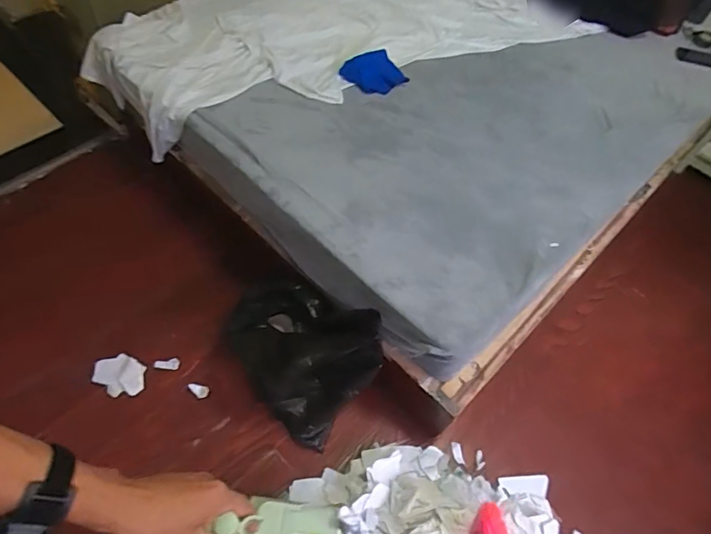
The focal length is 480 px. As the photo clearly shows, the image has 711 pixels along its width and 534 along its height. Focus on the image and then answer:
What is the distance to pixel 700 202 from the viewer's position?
210.7 centimetres

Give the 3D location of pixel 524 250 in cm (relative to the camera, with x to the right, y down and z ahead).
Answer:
(42.4, -4.2, 121.5)

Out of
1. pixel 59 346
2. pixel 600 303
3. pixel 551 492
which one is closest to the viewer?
pixel 551 492

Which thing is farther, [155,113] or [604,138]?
[604,138]

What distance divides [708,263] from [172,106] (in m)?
2.241

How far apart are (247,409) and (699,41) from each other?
7.143 ft

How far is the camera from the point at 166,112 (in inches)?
53.48

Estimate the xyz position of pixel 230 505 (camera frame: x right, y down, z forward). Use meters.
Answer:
(-0.122, 0.233, 0.475)

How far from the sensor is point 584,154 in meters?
1.515

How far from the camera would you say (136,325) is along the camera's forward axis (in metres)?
1.496

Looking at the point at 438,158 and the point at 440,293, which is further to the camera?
the point at 438,158

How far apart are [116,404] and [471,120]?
130.6 cm

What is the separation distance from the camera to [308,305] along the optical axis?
4.094 ft

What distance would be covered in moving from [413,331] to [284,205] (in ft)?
1.472

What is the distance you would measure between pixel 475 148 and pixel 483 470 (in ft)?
2.965

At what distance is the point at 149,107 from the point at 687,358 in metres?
1.823

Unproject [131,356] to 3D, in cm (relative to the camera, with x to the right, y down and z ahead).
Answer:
(-65.4, 26.0, 141.6)

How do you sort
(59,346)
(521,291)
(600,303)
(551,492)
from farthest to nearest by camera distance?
(600,303) > (59,346) > (551,492) > (521,291)

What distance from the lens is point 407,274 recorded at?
3.741ft

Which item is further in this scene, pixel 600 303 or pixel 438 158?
pixel 600 303

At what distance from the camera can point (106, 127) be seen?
6.113ft

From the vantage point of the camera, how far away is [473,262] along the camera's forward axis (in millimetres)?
1194

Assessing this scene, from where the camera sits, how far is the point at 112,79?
4.735 ft
